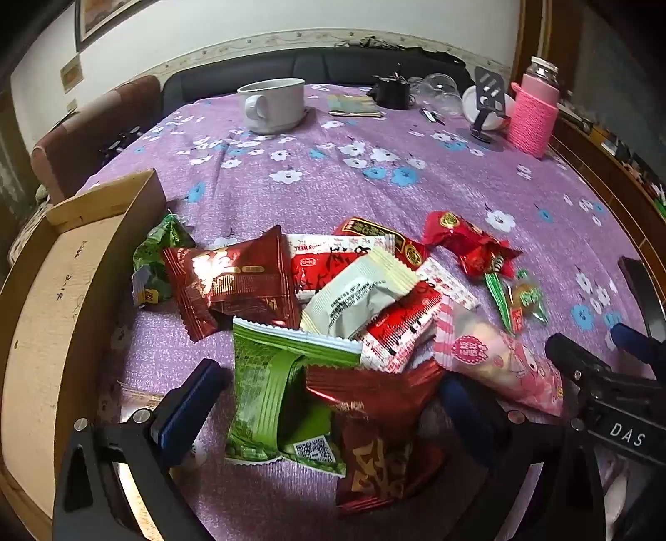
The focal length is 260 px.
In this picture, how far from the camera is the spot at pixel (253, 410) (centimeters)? Somewhere near 7.8 cm.
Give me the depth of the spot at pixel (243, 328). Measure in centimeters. Approximately 9.7 cm.
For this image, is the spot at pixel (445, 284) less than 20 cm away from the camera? yes
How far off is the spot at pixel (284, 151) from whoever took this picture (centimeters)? Roughly 22.9 cm.
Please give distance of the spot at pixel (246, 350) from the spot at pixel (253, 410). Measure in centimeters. approx 2.4 cm
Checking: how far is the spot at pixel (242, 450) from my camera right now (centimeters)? The depth is 8.5 cm.
